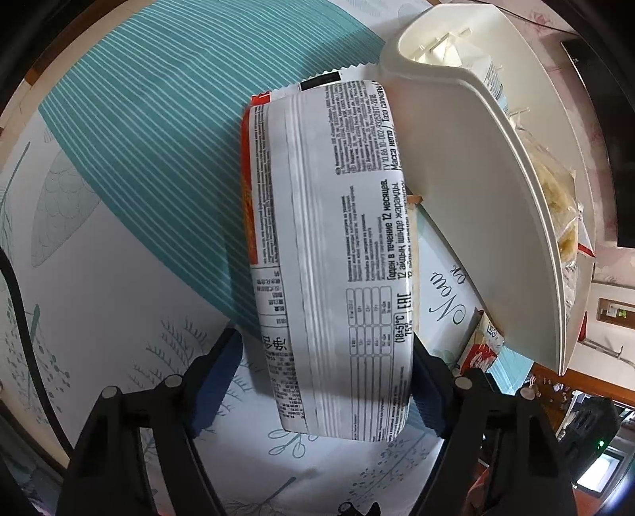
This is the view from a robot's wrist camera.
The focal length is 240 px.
[request] How much extra distance from the camera does the spot at x=460, y=303 have compared with the spot at x=139, y=379?
(1) 10.3 centimeters (2) 6.1 centimeters
[reply] 2
[request] Guess how far the spot at x=379, y=334 is from the lens.
(1) 72.9 centimeters (2) 34.4 centimeters (3) 16.3 centimeters (4) 7.7 centimeters
[reply] 4
[request] What's the distance between the spot at x=306, y=411 and the spot at x=403, y=412?
(1) 4.0 centimeters (2) 6.5 centimeters
[reply] 1
[request] What depth would a depth sensor at the camera report for the spot at x=403, y=412?
(1) 15.1 centimeters (2) 8.2 centimeters (3) 51.5 centimeters (4) 27.9 centimeters
[reply] 2
[request] Distance of the spot at x=226, y=214 from camera < 16 centimeters?
(1) No (2) Yes
[reply] 2
